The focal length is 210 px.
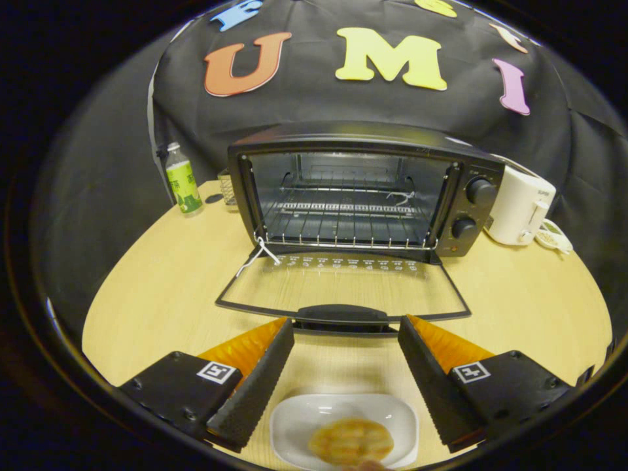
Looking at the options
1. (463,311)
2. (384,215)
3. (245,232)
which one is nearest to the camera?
(463,311)

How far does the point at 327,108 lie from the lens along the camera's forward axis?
1.640ft

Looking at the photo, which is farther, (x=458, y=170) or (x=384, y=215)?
(x=384, y=215)

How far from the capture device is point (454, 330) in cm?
19.1

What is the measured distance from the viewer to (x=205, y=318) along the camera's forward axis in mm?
236

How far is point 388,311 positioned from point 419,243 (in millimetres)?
115

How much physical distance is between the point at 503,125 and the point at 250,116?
0.819 meters

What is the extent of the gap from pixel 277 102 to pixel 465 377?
0.705m

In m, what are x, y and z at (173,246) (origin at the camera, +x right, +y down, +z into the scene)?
(-0.293, 0.021, 0.371)

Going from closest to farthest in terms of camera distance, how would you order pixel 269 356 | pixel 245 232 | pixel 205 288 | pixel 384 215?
pixel 269 356 < pixel 205 288 < pixel 384 215 < pixel 245 232

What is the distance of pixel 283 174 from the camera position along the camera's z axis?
1.201ft

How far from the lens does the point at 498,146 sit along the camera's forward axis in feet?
1.492

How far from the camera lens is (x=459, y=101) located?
40.4 centimetres

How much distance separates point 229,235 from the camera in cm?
38.3

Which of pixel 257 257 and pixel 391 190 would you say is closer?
pixel 257 257

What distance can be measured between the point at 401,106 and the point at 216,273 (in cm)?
63.6

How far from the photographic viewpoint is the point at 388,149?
192 mm

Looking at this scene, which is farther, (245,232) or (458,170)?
(245,232)

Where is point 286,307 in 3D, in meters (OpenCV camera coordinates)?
(-0.036, 0.100, 0.249)

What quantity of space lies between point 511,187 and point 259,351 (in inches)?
16.57

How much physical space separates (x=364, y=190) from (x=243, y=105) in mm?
497

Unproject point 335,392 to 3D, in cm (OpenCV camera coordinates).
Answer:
(1.3, 17.5, 15.3)

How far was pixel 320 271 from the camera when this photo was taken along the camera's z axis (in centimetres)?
29.4
